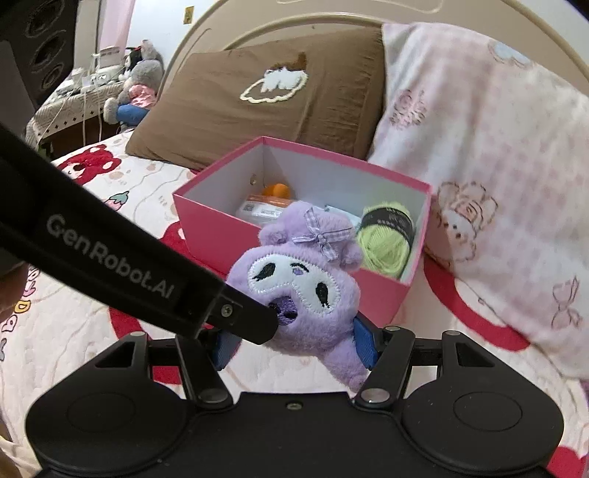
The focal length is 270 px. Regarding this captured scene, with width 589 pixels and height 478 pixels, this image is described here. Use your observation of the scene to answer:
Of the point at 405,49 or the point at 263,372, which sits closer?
the point at 263,372

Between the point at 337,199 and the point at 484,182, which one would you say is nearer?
the point at 484,182

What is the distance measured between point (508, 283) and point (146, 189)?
673 millimetres

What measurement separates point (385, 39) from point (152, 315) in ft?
1.689

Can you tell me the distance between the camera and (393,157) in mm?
376

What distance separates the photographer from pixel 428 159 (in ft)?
1.143

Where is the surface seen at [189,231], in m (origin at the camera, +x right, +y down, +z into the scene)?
(-0.134, -0.030, 0.335)

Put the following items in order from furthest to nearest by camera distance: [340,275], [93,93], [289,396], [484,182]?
[93,93] → [484,182] → [340,275] → [289,396]

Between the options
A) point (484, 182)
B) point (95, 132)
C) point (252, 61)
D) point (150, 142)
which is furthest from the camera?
point (95, 132)

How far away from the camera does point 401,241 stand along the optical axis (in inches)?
12.67

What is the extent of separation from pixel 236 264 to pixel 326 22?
0.584 meters

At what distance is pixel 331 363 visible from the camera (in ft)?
0.416

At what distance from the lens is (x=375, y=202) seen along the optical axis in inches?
15.91

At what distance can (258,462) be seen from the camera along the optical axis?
0.125 ft

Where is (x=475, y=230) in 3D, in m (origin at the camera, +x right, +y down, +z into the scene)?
(0.255, -0.035, 0.322)

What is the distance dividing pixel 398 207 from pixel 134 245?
0.353m

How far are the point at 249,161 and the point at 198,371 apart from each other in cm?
40.6

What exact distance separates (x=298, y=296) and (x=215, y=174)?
0.964 feet

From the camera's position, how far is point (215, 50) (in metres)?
0.647

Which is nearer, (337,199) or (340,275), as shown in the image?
(340,275)

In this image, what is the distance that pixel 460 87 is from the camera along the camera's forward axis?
276mm

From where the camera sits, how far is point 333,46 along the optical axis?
38.9 cm

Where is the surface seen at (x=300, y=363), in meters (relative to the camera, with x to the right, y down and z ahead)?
(0.008, 0.115, 0.276)
